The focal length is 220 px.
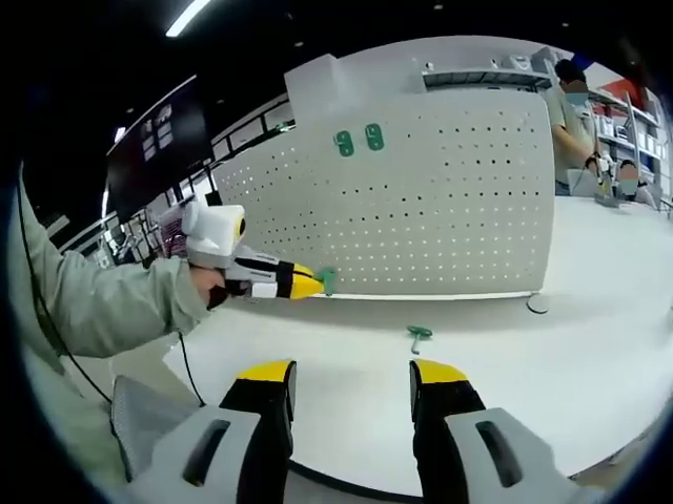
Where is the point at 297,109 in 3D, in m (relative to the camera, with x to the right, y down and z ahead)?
(-0.695, -1.985, 2.431)

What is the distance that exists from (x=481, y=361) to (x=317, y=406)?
24.6 centimetres

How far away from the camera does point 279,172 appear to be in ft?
1.319

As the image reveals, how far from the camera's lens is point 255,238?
0.518 m

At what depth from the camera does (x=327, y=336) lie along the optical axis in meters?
0.397

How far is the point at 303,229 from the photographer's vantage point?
1.468 ft

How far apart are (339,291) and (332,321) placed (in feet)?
0.274

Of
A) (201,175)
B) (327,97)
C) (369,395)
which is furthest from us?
(201,175)

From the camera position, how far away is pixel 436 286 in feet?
1.315

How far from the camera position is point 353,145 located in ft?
1.078

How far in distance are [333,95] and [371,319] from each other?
281.9cm

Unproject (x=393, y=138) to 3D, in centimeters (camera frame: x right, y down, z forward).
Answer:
(6.9, -18.5, 30.2)

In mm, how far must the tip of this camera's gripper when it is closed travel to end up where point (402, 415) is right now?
183

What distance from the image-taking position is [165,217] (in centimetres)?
71.3

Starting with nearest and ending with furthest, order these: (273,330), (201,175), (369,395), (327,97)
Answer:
(369,395) → (273,330) → (327,97) → (201,175)

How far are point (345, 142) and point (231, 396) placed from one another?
36.3 centimetres

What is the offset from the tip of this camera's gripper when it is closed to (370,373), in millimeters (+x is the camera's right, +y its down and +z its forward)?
(21, 118, 174)

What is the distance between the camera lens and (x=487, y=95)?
212 mm

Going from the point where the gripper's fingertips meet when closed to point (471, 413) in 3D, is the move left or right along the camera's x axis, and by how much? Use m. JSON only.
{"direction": "right", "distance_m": 0.028}

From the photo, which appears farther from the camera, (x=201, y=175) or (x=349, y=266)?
(x=201, y=175)

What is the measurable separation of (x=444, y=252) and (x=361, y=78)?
9.427 feet

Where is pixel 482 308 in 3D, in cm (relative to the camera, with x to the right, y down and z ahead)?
(24.7, 9.3, 35.4)

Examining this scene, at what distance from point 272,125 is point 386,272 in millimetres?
4097

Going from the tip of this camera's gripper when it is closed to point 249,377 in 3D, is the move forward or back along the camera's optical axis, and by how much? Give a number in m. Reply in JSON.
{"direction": "back", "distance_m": 0.049}

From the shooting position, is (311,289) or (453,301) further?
(453,301)

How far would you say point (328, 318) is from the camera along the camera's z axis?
17.52 inches
